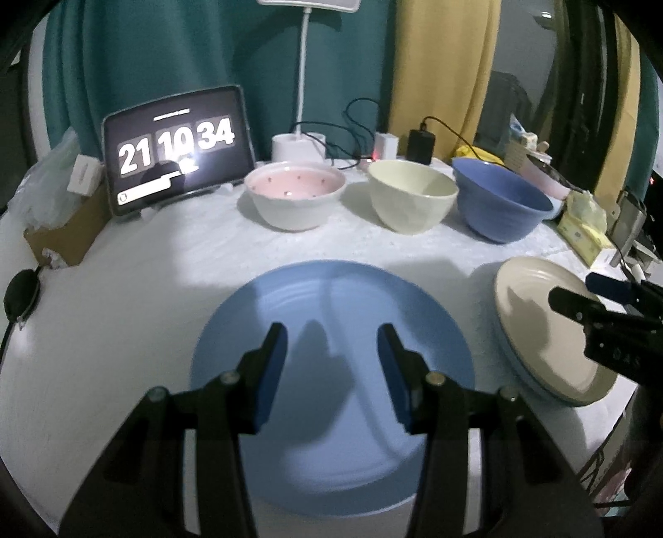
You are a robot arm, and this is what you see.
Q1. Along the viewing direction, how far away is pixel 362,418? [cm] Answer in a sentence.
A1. From the viewpoint of this photo, pixel 362,418 is 14 centimetres away.

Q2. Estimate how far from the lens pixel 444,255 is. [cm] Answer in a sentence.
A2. The estimated depth of pixel 444,255 from the camera is 28 centimetres.

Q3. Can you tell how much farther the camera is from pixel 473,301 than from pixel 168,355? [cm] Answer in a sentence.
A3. How much farther pixel 473,301 is than pixel 168,355 from the camera: 6 centimetres.

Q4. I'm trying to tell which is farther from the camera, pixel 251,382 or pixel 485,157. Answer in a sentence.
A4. Between pixel 251,382 and pixel 485,157, the more distant from the lens is pixel 485,157.

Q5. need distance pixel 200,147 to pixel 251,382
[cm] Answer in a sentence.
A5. The real-world distance between pixel 200,147 and pixel 251,382 is approximately 38 centimetres.

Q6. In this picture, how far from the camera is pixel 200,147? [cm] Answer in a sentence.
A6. Pixel 200,147 lies at roughly 32 centimetres from the camera.

